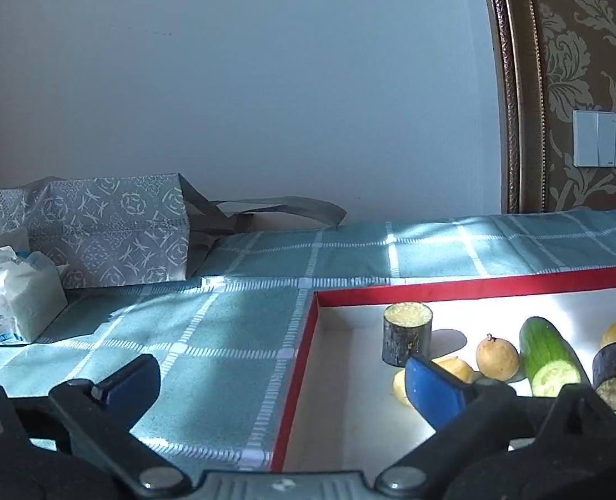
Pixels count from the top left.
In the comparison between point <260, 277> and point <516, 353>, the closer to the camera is point <516, 353>.
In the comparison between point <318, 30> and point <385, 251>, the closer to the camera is point <385, 251>.
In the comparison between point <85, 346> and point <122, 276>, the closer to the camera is point <85, 346>.
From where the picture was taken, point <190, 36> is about 63cm away.
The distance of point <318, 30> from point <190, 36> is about 22cm.
